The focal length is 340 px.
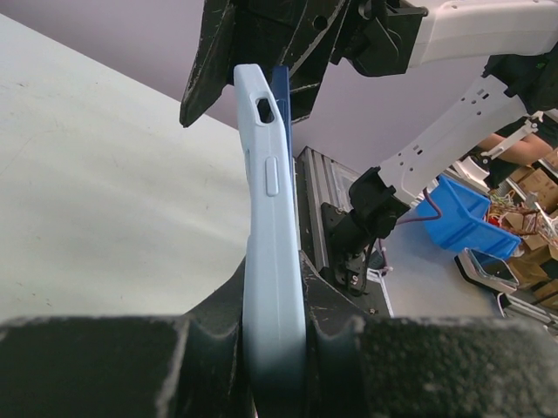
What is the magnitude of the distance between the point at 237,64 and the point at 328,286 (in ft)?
0.63

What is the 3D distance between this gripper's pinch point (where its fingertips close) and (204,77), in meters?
0.11

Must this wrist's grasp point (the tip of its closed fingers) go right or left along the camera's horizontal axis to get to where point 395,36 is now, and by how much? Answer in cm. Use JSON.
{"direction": "right", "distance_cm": 10.4}

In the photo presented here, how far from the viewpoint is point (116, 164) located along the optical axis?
1.553 feet

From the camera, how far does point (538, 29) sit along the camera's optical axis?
355 mm

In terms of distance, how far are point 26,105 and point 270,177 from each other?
0.52 meters

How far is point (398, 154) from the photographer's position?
51.7cm

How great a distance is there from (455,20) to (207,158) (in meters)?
0.41

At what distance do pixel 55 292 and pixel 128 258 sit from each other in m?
0.08

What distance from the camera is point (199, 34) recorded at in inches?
26.59

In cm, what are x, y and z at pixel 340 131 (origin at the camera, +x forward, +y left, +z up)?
(82.0, -14.0, 19.2)

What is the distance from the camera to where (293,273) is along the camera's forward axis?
79mm

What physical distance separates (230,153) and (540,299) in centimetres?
387.7

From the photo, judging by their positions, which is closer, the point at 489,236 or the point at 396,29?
the point at 396,29

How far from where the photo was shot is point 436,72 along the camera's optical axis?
2.381 ft

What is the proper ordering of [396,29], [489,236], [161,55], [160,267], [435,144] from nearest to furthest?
[396,29], [160,267], [435,144], [161,55], [489,236]

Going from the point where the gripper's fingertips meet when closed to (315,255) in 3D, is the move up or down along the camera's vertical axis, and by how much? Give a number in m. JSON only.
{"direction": "down", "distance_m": 0.056}

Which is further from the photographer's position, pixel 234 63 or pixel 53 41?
pixel 53 41

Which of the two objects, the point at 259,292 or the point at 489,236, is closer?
the point at 259,292

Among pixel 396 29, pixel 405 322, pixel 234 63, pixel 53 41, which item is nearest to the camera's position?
pixel 405 322

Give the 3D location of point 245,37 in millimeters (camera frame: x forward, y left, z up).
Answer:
(228, 25, 117)

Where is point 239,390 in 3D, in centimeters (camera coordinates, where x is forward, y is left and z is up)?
(6.7, 0.8, -3.5)

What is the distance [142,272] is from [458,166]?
141.8 centimetres

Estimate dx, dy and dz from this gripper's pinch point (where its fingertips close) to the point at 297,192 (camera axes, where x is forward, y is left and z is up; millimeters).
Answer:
(546, -34, 56)

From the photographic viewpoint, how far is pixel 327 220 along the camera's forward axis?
2.087ft

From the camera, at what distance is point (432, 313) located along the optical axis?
2.057 feet

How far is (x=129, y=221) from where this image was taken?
0.42 metres
